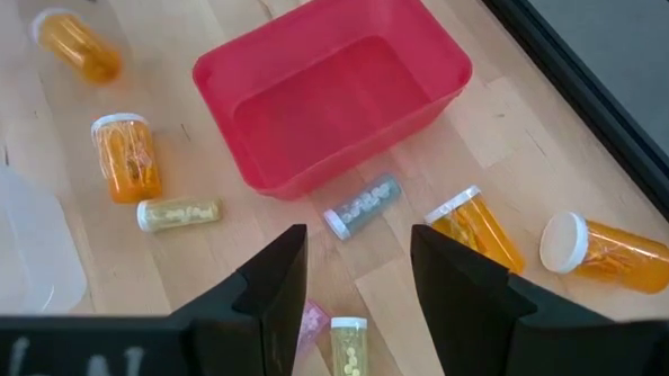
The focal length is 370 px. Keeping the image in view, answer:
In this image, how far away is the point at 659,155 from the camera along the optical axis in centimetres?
29.9

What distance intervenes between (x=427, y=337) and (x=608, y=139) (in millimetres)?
228

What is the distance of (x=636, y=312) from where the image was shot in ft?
0.926

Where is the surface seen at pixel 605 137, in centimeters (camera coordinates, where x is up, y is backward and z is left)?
(4.3, -31.6, -23.2)

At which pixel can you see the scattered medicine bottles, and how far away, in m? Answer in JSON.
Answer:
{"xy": [471, 227], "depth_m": 0.269}

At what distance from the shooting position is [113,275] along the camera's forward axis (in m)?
0.299

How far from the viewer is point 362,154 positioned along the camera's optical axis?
0.956 ft

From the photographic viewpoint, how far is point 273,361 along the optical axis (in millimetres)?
72

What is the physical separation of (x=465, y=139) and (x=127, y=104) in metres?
0.318

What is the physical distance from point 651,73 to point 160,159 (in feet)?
3.791

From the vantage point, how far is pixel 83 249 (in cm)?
30.6

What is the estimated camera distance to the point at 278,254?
8.5 cm

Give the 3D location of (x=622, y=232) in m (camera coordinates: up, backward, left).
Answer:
(-0.032, -0.267, -0.208)

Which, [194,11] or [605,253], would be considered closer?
[605,253]

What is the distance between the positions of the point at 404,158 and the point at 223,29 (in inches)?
8.82

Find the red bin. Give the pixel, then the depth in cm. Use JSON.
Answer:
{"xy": [336, 87], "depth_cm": 34.1}

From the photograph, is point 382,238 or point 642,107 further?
point 642,107

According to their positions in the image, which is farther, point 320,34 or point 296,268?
point 320,34

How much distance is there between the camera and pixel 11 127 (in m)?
0.340
